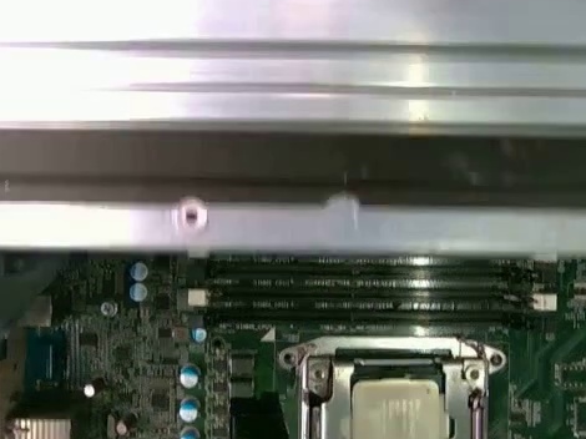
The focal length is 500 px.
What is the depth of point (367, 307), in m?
0.222
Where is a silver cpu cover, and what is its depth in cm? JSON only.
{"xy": [405, 397], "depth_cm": 21.5}
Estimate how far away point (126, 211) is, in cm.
7.5
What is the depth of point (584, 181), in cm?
7.4
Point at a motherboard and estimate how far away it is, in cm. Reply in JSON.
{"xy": [476, 369], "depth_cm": 21.7}
